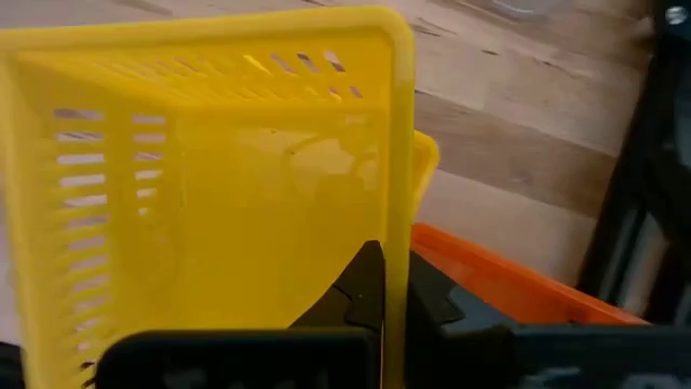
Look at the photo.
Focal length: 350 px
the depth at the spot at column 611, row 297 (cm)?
The spot at column 611, row 297 sits about 22.8 centimeters away.
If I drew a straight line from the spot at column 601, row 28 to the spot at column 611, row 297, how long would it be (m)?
Close to 0.179 meters.
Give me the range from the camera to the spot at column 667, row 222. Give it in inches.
It's 7.6 inches away.
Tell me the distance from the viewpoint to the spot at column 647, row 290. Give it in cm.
I'd say 23.9 centimeters.
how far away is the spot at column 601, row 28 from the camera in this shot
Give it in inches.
About 9.1 inches.
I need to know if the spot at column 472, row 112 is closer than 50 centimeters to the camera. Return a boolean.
true
